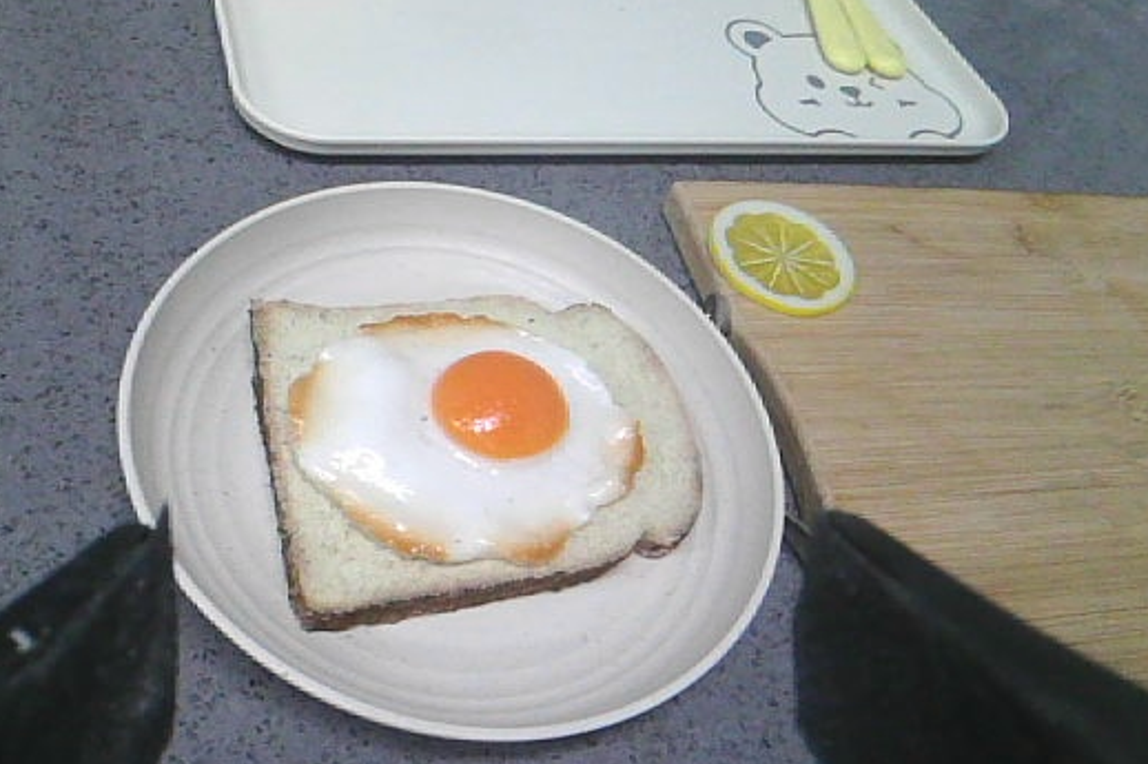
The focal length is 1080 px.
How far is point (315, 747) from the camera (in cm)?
27.7
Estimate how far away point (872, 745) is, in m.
0.092
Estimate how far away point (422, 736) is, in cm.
28.6
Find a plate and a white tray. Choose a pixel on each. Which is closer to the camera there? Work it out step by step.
Plate: pixel (548, 665), depth ~ 30.3 cm
White tray: pixel (533, 1), depth ~ 54.5 cm
Comparison: 30.3 < 54.5
Answer: plate
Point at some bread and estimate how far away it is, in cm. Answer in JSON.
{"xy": [351, 581], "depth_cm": 29.0}
